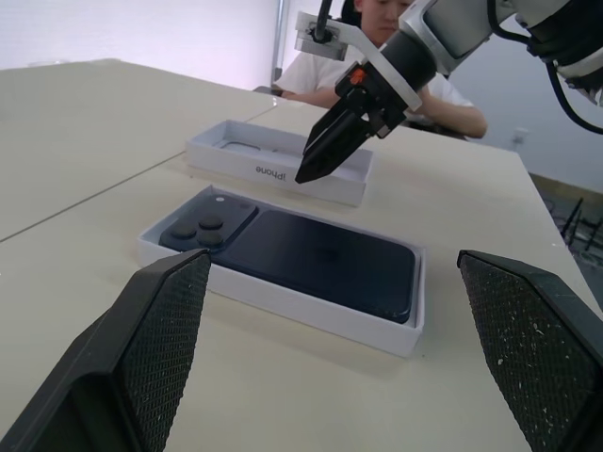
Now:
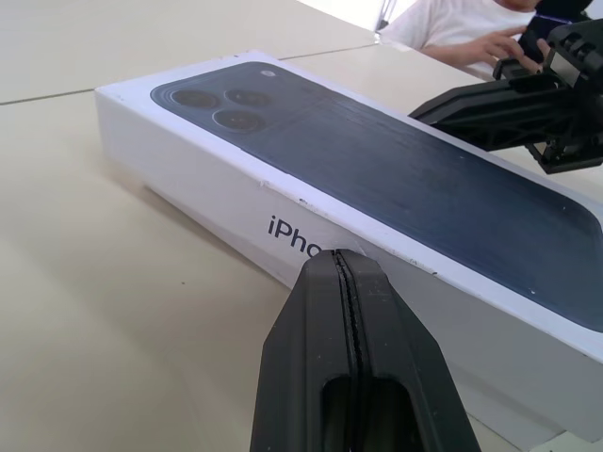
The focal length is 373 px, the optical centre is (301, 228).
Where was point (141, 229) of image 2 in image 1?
hidden
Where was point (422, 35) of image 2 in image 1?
[313, 80]
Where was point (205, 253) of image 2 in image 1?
hidden
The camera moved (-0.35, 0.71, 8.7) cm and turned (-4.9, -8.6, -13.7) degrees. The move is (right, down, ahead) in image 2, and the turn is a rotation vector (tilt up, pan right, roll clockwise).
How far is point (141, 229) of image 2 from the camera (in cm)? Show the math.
Same point in image 1: hidden, so can't triangulate
Estimated depth ≈ 15.4 cm
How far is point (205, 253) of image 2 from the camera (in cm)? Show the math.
Same point in image 1: hidden, so can't triangulate
Estimated depth ≈ 15.3 cm
